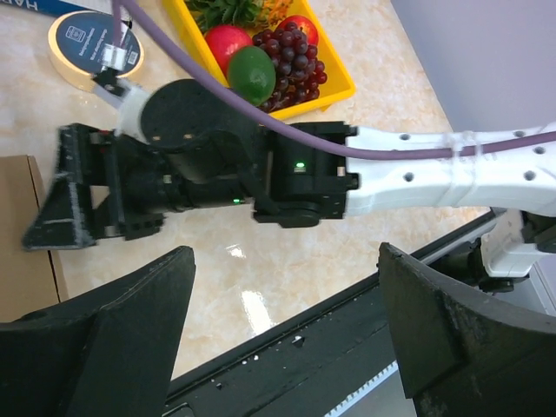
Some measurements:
<question>State whether the tape roll appears left or right of the gripper.</question>
<answer>left</answer>
<question>Approach-axis distance from fingertips to the tape roll, please. In mm, please. Digits only.</question>
<answer>354</answer>
<question>does the lime fall within 200 millimeters of gripper tips
Return a boolean.</question>
<answer>False</answer>
